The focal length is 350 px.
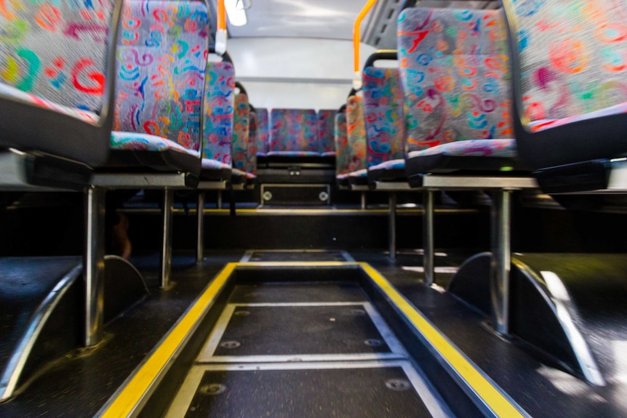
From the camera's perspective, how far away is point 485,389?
0.69 metres

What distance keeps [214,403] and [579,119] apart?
36.1 inches

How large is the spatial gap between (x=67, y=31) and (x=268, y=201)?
3.14 m

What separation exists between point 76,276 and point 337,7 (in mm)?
5289

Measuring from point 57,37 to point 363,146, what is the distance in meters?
2.51

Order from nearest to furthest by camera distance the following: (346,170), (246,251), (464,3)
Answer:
(246,251), (346,170), (464,3)

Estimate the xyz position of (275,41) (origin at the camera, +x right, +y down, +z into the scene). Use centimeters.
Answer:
(-65, -284, 601)

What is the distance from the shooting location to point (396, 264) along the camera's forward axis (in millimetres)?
2018

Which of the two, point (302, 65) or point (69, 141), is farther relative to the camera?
point (302, 65)

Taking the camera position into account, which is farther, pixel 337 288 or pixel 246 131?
pixel 246 131

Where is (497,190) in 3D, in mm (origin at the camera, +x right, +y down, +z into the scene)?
(548, -54, 1057)

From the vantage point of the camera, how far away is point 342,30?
5.71m

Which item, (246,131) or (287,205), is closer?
(246,131)

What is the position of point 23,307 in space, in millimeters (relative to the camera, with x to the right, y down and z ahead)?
(-669, 228, 818)

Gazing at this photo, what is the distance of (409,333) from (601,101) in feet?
2.49

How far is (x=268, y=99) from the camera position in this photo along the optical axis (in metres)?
6.12

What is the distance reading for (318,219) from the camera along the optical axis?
266 cm

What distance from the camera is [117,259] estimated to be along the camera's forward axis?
1.10 metres

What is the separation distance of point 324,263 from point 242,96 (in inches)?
58.6

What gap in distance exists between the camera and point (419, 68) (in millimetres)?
1364

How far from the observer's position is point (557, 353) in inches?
32.4

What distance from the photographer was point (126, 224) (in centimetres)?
239

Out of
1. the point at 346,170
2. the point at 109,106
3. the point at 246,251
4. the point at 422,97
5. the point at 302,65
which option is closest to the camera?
the point at 109,106
